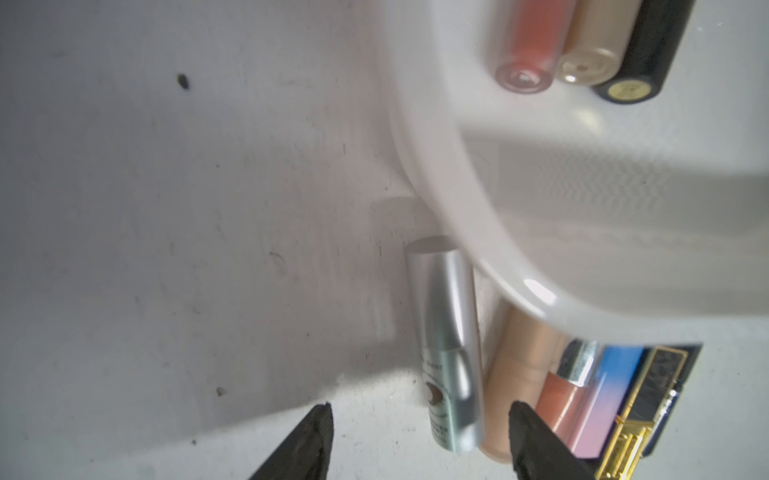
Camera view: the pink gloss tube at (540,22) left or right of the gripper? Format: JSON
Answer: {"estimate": "right"}
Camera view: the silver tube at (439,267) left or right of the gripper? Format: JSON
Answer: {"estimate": "right"}
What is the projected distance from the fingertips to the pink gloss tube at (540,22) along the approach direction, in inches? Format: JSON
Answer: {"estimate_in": 1.8}
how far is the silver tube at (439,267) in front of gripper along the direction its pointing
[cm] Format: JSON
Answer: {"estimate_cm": 1.4}
